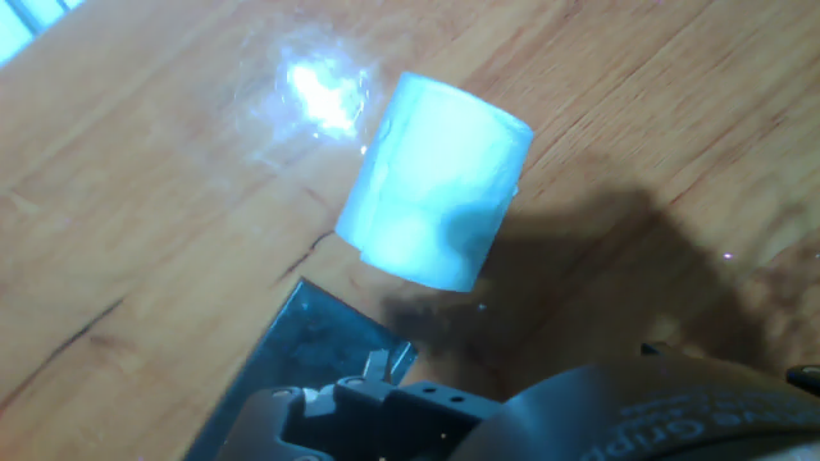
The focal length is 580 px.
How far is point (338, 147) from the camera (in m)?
0.409
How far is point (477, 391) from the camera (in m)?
0.441
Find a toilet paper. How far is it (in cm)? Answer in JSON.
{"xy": [433, 187], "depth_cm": 32.3}
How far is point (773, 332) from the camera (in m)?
0.454
